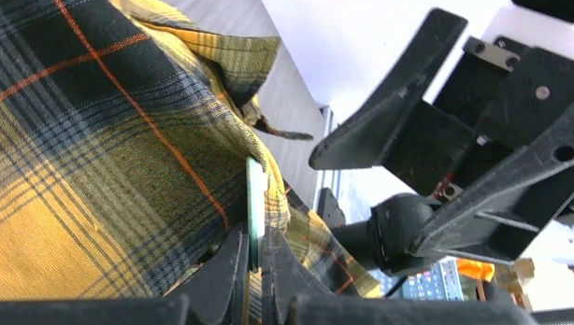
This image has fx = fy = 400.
By my estimate, the brooch @ (255, 203) is 13 cm from the camera.
Measured from the camera, the farther of point (403, 167) and point (368, 284) is point (368, 284).
Point (271, 77) appears at a camera distance of 55 cm.
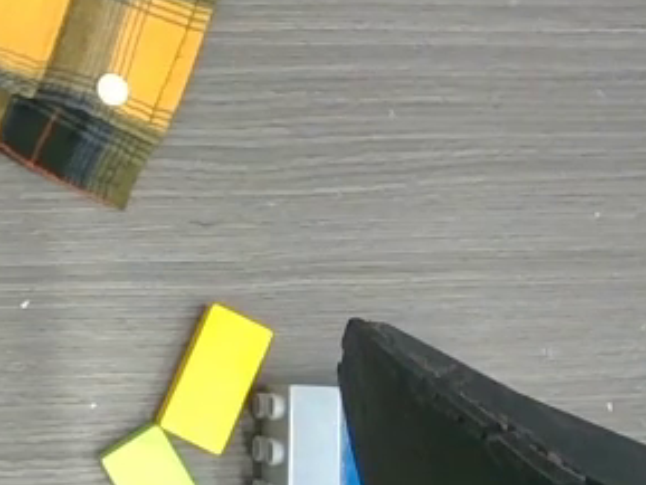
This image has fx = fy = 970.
By my estimate, point (392, 378) is 13 cm from the camera.
Measured from the camera, the farther of point (557, 90) and point (135, 439) is point (557, 90).
Point (349, 387) appears at a camera distance of 15 cm.
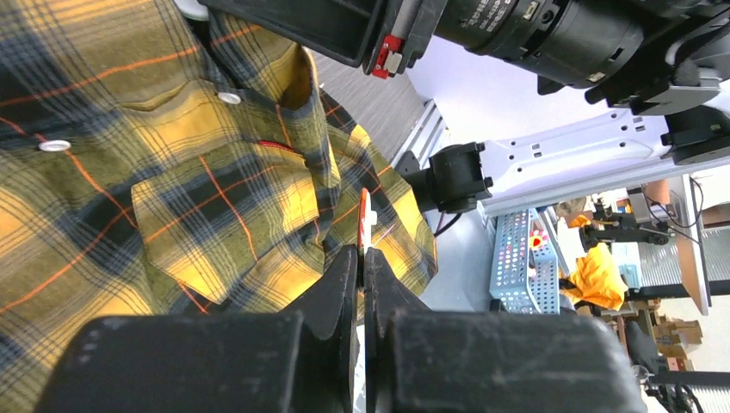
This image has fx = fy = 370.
By my estimate, the shirt @ (172, 172) is 28 cm from the camera.
Measured from the camera, the farther of point (512, 127) and point (75, 162) is point (512, 127).
Point (615, 37) appears at a camera distance of 18 cm.
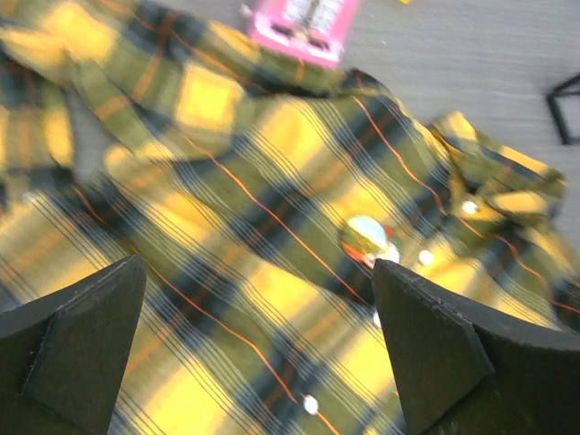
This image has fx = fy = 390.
By my estimate, the brooch @ (366, 237) is 38 cm from the camera.
Measured from the camera, the farther of point (291, 159) and point (100, 357) is point (291, 159).
Point (117, 86) appears at a camera distance of 31 cm.
